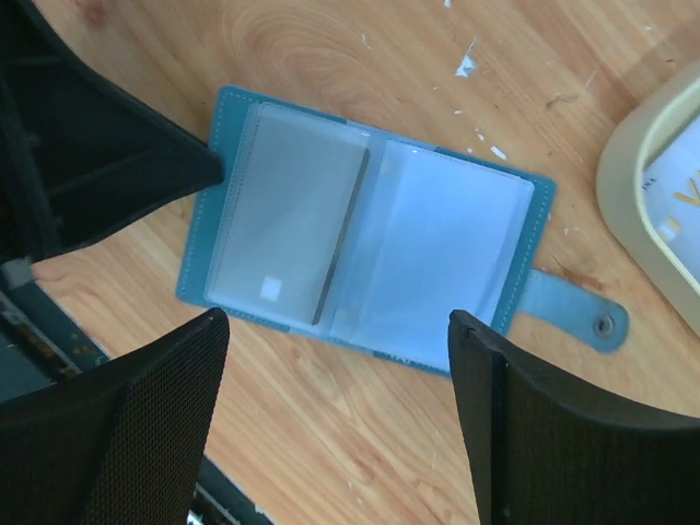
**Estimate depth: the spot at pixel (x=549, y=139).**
about 21.4 centimeters

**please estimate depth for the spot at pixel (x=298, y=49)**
about 21.3 centimeters

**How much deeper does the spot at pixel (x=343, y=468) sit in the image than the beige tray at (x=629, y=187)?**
about 6.9 centimeters

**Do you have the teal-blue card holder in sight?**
yes

